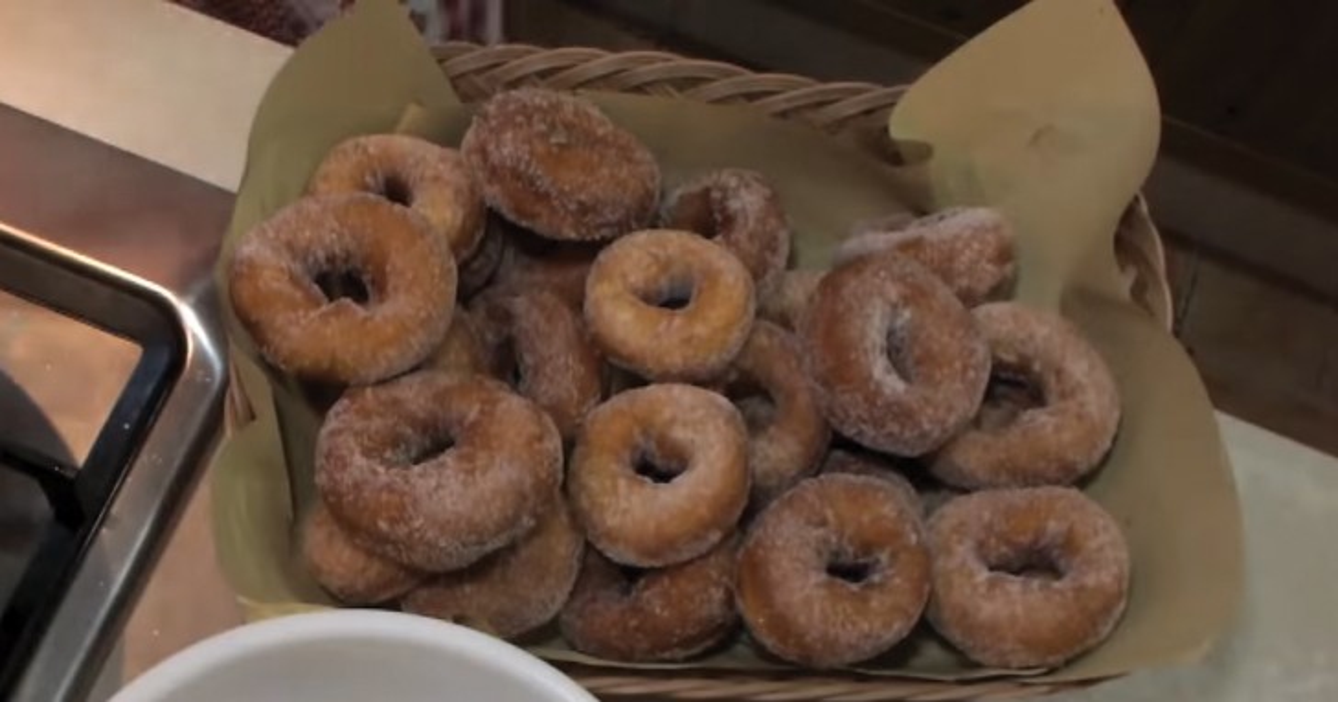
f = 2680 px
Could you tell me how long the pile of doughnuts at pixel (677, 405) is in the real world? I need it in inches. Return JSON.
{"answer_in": 13.8}
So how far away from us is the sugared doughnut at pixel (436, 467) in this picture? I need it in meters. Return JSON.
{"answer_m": 0.969}
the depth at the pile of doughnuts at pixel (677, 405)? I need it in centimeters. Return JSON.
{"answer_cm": 100.4}
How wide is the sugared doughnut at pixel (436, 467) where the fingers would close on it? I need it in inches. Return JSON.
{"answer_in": 3.5}
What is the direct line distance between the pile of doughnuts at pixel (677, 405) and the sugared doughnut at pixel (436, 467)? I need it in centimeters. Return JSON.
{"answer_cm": 9.7}
